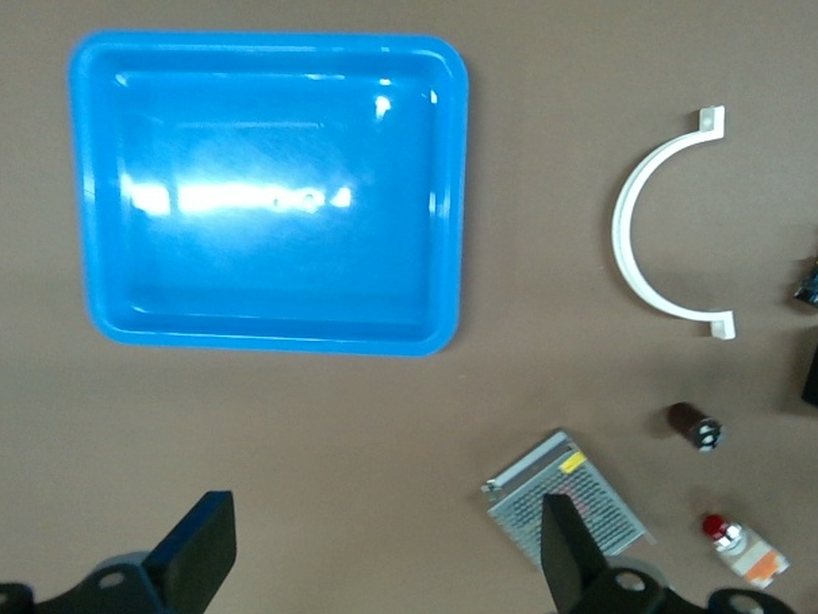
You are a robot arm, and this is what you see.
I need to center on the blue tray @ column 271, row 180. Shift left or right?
Left
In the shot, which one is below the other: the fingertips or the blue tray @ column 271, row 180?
The fingertips
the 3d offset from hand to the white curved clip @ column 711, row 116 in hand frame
Right 25.1 cm, then up 21.1 cm, then forward 28.7 cm
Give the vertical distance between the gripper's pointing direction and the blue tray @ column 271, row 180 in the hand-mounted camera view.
Up 16.4 cm
